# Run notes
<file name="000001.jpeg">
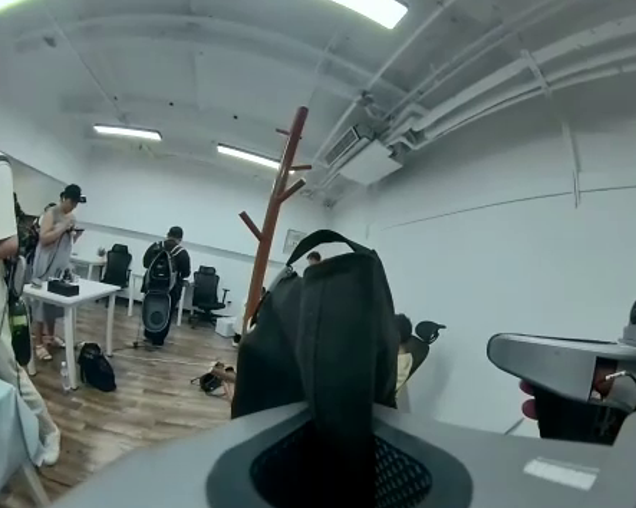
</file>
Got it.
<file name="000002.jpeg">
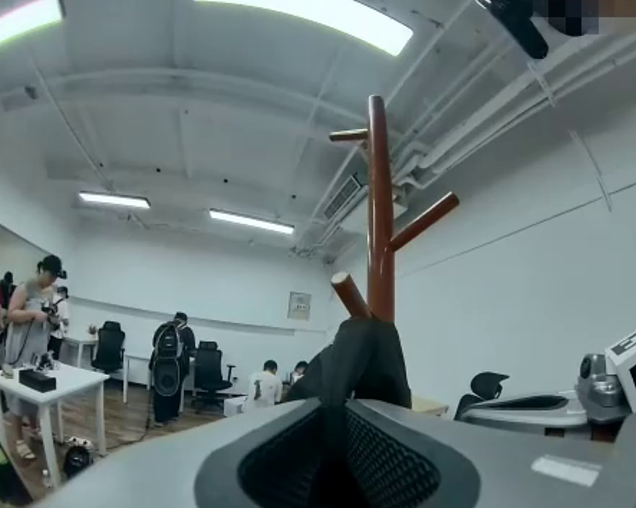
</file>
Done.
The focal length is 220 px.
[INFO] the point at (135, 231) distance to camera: 3.7 meters.
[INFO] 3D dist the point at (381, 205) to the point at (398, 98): 2.4 meters.
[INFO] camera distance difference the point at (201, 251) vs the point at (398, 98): 2.1 meters.
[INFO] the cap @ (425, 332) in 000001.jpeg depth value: 1.5 meters.
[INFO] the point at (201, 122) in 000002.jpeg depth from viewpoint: 2.3 meters.
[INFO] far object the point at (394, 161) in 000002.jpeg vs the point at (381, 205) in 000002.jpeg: The point at (394, 161) in 000002.jpeg.
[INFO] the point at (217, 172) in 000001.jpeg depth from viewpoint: 4.4 meters.
